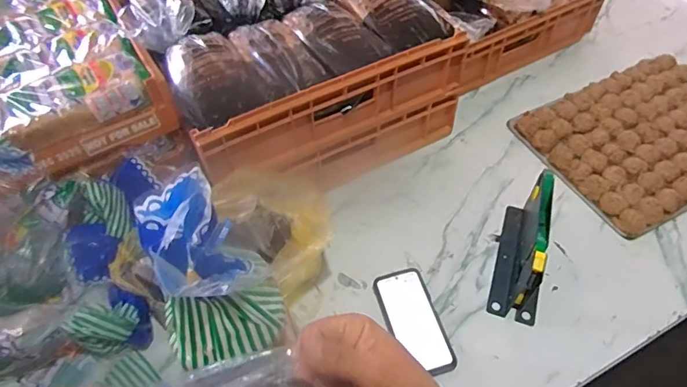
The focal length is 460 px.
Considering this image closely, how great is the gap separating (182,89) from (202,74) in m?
0.039

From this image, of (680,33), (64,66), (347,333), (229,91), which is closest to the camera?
(347,333)

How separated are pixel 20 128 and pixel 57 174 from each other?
9.5 cm

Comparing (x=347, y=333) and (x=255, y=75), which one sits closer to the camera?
(x=347, y=333)

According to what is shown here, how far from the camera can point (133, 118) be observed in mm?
757

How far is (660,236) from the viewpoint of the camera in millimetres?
795

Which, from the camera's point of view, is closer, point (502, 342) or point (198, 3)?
point (502, 342)

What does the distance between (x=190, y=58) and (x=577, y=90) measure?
804 mm

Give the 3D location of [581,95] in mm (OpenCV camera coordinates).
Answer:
(513, -210, 986)

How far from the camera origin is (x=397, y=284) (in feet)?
2.447

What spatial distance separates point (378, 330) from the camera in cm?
32.2

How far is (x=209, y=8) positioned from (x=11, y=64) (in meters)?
0.357

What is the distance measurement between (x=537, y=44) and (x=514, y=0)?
119 millimetres

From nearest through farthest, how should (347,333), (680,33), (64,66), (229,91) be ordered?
(347,333) → (229,91) → (64,66) → (680,33)

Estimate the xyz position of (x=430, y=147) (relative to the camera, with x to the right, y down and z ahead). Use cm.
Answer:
(17.8, -9.5, 94.1)

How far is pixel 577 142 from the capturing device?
904mm

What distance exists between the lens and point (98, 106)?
0.717 meters

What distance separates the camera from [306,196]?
0.633 meters

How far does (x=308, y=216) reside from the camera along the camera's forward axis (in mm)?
626

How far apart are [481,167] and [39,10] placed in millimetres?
922

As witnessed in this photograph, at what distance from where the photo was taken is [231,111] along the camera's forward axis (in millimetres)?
678

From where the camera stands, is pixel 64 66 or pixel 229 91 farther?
pixel 64 66

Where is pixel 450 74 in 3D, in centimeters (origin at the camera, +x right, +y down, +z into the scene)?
(19.2, -21.4, 82.5)
